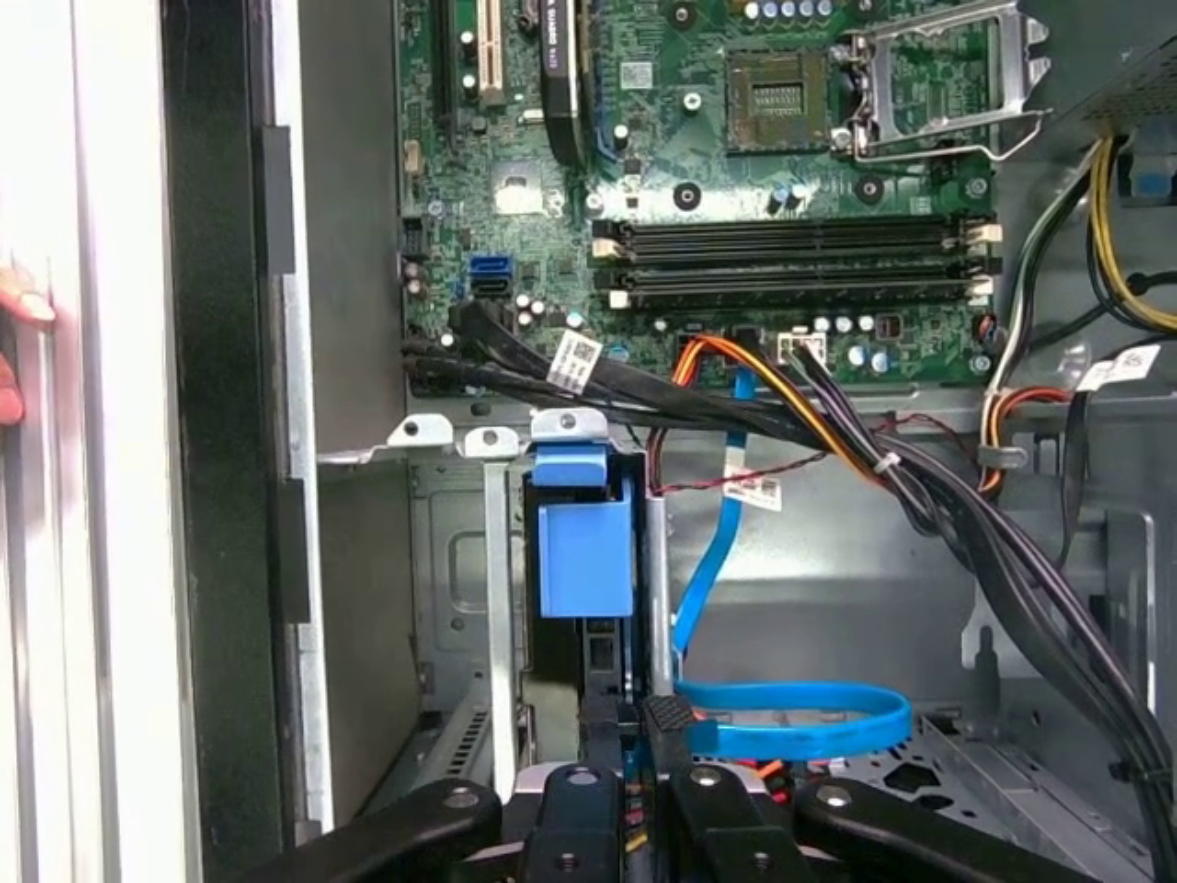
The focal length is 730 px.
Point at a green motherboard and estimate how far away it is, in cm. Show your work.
Location: (712, 173)
Endpoints: (401, 192), (992, 192)
Size in pixels = 992 - 401 = 591 px
Real size: about 24.3 cm
Distance from the camera = focal length * real size / size in pixels = 730 * 24.3 / 591 = 30.0 cm
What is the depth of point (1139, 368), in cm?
21.8
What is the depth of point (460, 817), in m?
0.103
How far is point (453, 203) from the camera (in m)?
0.305
